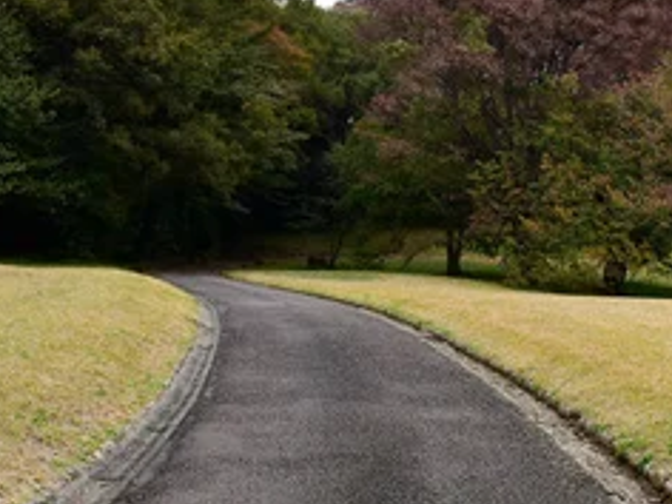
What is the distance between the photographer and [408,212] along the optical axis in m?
39.9

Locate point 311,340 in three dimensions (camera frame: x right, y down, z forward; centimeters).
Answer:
(-39, 150, 1550)

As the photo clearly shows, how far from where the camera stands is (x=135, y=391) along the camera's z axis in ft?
35.9

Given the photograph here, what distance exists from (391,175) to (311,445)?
28.4 metres

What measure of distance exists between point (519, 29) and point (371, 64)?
1785cm

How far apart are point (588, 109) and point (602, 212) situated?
12.5ft

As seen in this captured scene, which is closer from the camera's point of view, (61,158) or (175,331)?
(175,331)

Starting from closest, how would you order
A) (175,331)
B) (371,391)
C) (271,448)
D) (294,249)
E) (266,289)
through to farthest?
1. (271,448)
2. (371,391)
3. (175,331)
4. (266,289)
5. (294,249)

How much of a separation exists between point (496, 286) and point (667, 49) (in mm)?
10595

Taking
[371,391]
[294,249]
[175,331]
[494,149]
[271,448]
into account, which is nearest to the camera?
[271,448]

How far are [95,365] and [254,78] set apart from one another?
2838 cm

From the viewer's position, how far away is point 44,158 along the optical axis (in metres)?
33.9

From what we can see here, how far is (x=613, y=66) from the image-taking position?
30561mm

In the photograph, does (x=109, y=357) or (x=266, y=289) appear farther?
(x=266, y=289)

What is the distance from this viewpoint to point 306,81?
4540cm

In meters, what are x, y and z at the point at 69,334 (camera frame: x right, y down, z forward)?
(-3.69, 1.15, 12.91)

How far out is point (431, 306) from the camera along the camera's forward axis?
20.3m

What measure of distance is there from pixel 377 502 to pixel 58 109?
102 ft

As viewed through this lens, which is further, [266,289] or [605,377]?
[266,289]

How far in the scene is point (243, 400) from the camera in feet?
35.8

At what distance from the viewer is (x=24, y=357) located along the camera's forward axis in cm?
1114

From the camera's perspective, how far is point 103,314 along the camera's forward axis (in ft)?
50.0

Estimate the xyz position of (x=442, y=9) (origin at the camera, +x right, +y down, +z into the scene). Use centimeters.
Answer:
(371, -831, 3097)
